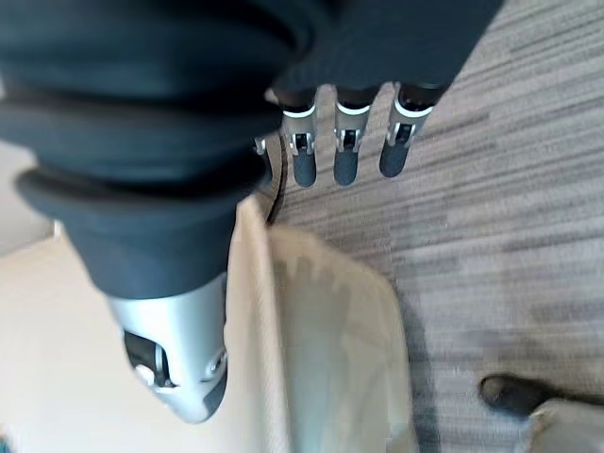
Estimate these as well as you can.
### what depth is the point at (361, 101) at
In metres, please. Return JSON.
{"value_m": 0.138}

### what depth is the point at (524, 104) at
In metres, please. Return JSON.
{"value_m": 0.586}

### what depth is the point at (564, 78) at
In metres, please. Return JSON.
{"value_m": 0.565}

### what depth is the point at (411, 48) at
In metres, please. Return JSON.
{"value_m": 0.070}

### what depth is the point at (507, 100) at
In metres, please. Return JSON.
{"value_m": 0.602}

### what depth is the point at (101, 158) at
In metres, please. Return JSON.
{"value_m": 0.044}

